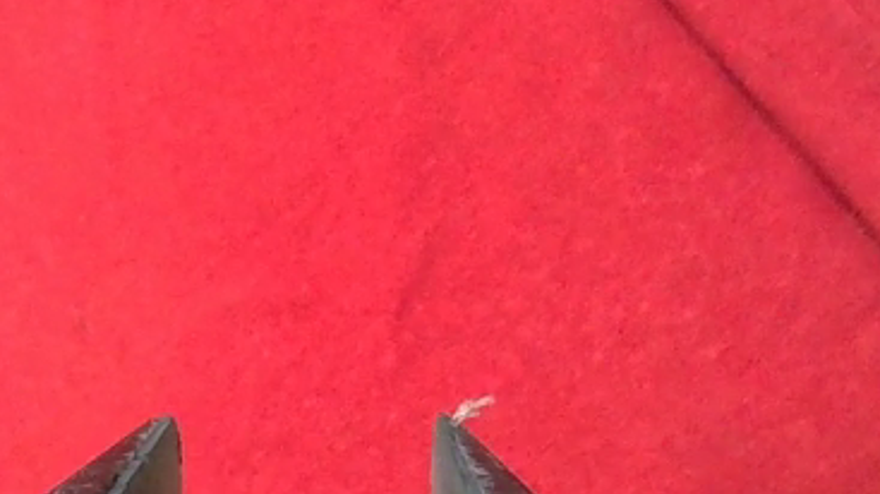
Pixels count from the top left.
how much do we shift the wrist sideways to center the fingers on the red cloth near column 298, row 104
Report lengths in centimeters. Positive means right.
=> -0.9
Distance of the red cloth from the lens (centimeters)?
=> 31.6
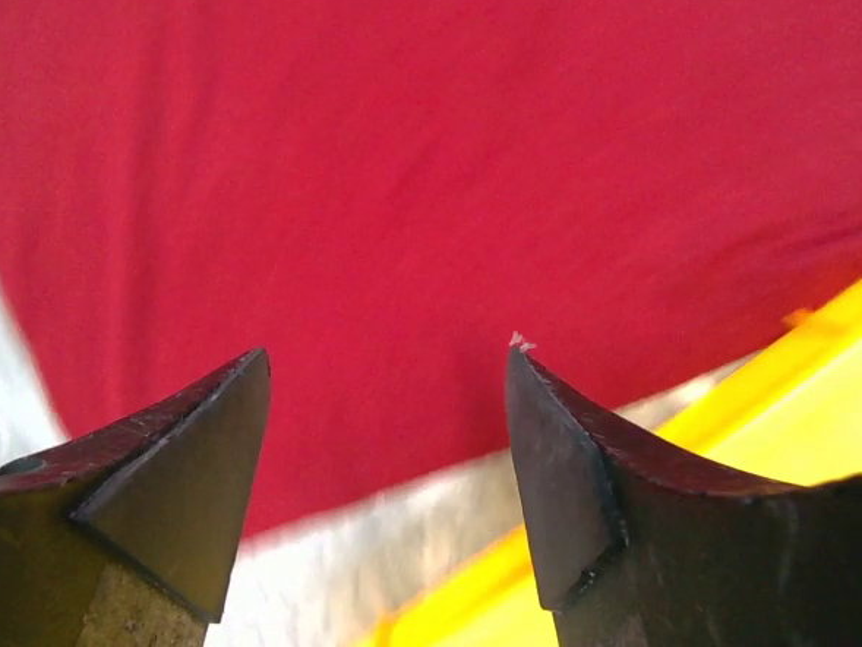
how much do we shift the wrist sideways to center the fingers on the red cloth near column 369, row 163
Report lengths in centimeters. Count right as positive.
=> -1.2
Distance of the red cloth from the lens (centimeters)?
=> 26.6
